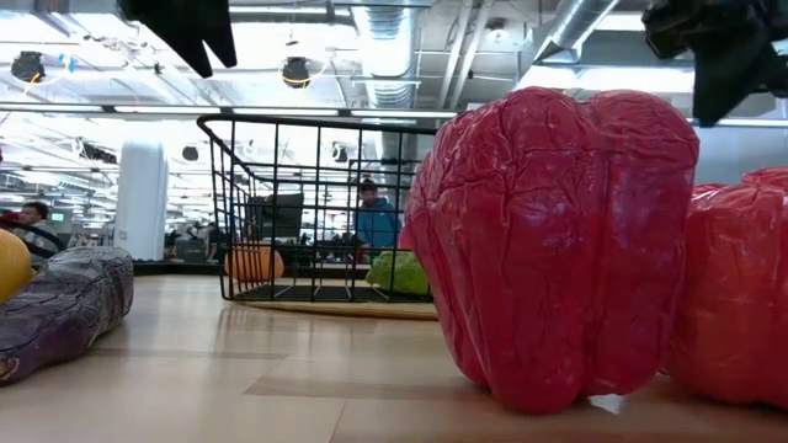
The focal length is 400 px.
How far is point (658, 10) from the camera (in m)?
0.39
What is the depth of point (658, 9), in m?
0.39
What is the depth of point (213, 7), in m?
0.35
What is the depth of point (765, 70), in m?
0.35
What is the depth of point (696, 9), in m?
0.37
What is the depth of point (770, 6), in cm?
33.7
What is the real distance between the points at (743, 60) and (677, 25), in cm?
8.6
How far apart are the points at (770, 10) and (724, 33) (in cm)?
4.1
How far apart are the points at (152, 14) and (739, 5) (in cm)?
52.1
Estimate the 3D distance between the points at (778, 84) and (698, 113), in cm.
12.8
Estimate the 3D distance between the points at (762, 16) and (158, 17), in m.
0.56
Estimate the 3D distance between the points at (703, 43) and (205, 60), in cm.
47.7
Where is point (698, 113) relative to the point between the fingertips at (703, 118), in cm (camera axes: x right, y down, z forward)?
-1.0, -0.2, -0.8
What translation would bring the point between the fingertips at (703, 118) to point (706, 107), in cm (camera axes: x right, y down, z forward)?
-0.8, -0.7, -1.3
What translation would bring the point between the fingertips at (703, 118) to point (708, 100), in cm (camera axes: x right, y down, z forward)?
-0.6, -1.3, -1.4
